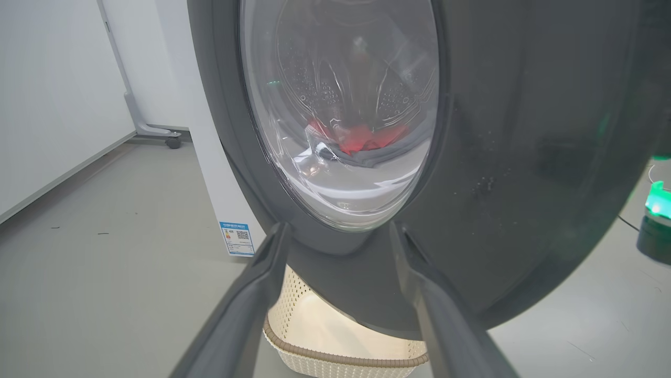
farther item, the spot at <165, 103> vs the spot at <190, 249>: The spot at <165, 103>.
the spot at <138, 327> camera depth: 464mm.
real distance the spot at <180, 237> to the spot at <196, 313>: 225mm.
